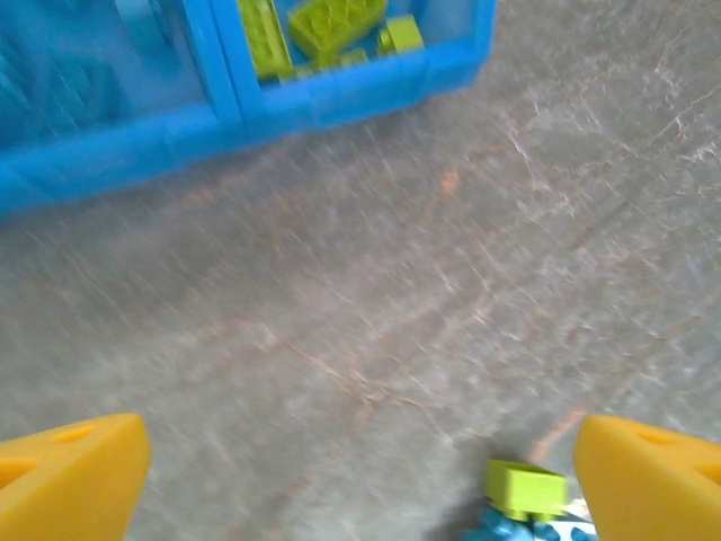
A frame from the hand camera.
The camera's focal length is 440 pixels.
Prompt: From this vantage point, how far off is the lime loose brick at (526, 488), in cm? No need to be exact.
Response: ~23 centimetres

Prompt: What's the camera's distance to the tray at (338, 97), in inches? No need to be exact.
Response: ~10 inches

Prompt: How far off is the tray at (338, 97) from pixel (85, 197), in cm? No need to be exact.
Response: ~17 centimetres

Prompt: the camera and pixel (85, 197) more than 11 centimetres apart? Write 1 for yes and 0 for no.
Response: 1

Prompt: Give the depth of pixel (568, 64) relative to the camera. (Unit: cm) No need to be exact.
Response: ~34 centimetres

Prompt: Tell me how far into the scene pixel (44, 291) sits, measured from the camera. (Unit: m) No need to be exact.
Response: ~0.25 metres

